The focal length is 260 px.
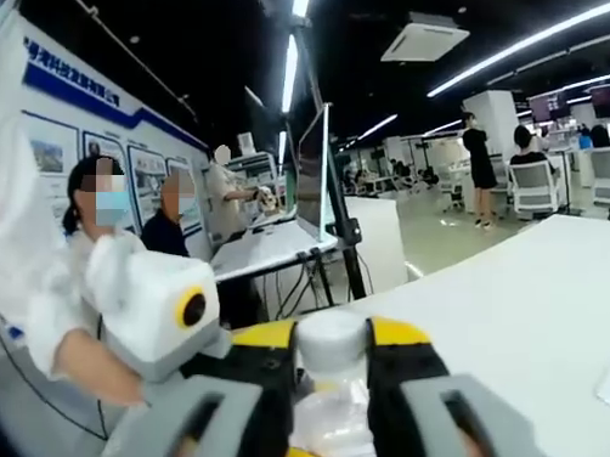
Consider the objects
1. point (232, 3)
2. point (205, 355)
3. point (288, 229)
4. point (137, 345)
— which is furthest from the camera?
point (232, 3)

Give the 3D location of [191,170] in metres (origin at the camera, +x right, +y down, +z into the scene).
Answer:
(-2.110, -1.016, 4.276)

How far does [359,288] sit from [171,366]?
567 mm

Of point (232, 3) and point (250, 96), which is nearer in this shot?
point (250, 96)

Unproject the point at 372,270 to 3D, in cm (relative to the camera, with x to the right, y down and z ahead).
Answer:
(51.0, 32.6, 188.5)

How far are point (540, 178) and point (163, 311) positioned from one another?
265.2 centimetres

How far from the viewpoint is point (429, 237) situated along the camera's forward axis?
121.05 inches

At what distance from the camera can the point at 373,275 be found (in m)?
1.890

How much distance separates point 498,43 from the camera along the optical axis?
2115mm

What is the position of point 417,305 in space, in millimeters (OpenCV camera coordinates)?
(204, 147, 424)

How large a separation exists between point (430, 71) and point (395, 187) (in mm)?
2586

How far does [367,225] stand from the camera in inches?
72.30

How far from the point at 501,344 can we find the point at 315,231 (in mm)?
373

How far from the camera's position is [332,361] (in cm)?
10.8

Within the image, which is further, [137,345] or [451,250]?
[451,250]

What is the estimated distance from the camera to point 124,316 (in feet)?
0.343

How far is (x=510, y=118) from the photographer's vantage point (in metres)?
3.578

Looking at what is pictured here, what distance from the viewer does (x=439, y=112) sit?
15.243 feet

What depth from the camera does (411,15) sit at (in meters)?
1.794

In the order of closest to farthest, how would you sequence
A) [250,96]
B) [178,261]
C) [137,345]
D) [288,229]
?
[137,345] < [178,261] < [288,229] < [250,96]

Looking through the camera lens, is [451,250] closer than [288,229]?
No

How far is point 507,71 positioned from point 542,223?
492.0 cm

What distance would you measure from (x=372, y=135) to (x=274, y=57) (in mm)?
3134
